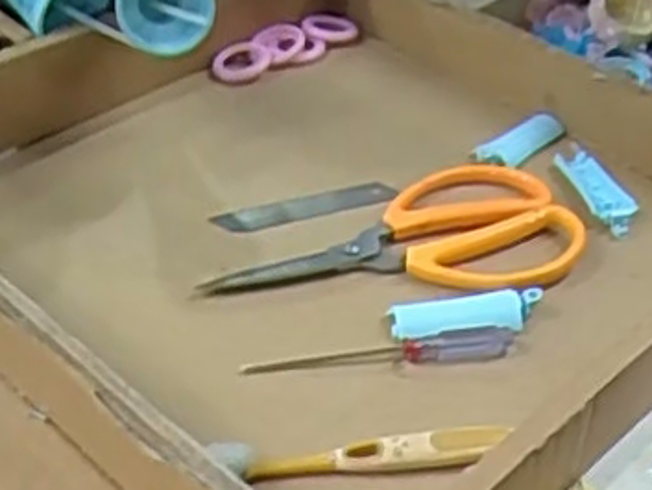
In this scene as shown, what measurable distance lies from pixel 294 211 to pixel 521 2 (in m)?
0.24

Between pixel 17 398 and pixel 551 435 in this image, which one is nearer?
pixel 551 435

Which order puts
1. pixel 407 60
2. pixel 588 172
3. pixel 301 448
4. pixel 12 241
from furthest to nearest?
1. pixel 407 60
2. pixel 588 172
3. pixel 12 241
4. pixel 301 448

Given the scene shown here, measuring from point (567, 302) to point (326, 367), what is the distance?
0.13m

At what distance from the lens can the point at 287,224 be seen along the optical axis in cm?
55.4

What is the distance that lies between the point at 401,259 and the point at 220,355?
4.15 inches

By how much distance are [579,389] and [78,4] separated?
0.37m

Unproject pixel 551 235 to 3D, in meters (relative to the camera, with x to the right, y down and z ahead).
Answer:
(0.118, -0.005, 0.544)

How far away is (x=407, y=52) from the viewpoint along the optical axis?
0.68 metres

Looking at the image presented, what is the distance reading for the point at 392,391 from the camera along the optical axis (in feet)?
1.53

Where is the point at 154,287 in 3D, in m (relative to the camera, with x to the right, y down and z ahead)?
(-0.081, 0.020, 0.513)

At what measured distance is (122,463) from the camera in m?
0.42

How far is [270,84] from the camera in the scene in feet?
2.15

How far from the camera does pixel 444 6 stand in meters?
0.68

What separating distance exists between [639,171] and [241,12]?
10.32 inches

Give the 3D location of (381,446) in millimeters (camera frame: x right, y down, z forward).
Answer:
(23, 82, 427)

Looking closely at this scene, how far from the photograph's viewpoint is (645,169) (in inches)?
23.10

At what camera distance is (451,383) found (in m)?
0.47

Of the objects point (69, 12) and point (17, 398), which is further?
point (69, 12)

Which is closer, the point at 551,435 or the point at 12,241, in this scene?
the point at 551,435

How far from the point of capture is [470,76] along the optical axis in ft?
2.11

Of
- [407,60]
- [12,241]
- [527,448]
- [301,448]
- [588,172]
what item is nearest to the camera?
[527,448]

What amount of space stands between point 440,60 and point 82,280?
0.27 meters
